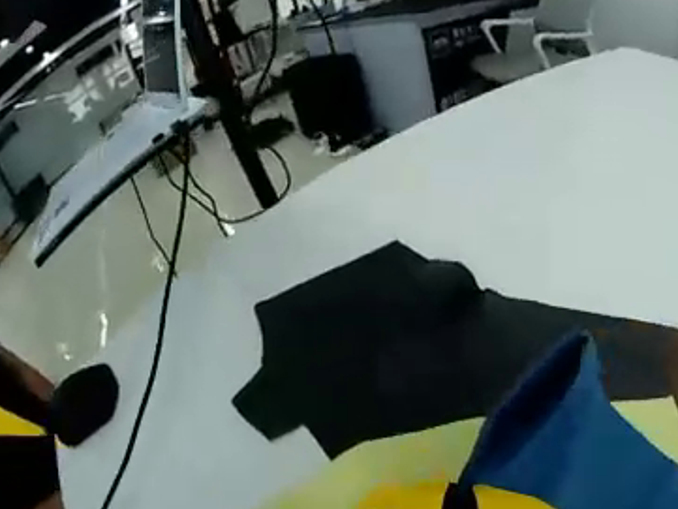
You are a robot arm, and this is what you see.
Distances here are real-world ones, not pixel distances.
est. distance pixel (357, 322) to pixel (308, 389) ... 2.1 in
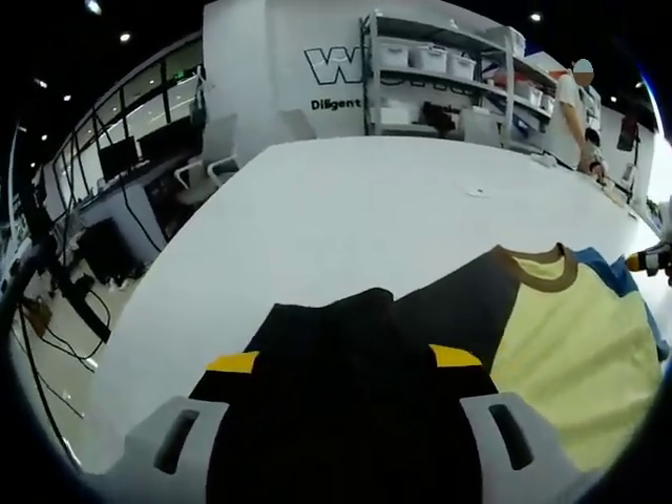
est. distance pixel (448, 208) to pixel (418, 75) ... 85.7 in
